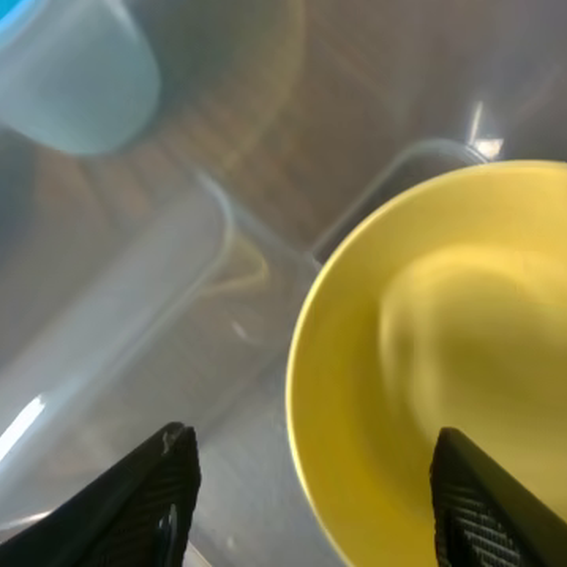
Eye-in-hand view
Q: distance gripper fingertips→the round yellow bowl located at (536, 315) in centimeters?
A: about 10.3 centimeters
